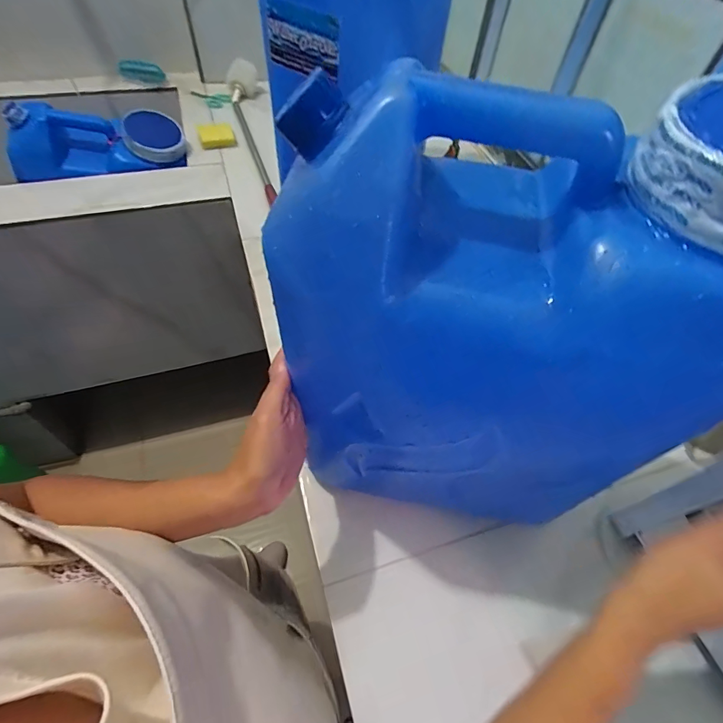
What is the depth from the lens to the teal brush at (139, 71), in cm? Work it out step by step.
Edges: (117, 68), (166, 77)
Actual span across the view ≈ 12.0 cm
Span in the image = √((166 − 117)² + (77 − 68)²) = 50 px
Focal length ≈ 410 px
Distance from the camera = focal length × actual span / span in the image = 410 × 12.0 / 50 = 98.4 cm
